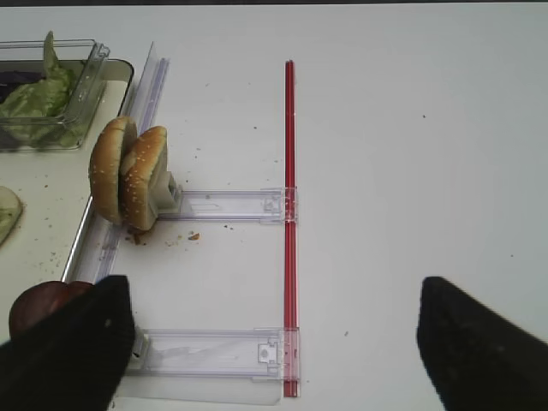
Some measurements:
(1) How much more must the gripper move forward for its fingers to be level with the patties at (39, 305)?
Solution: Around 0.133 metres.
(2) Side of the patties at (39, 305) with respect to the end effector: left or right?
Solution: Left.
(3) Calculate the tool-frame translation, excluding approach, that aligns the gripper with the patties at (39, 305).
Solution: 0.155 metres left; 0.097 metres down.
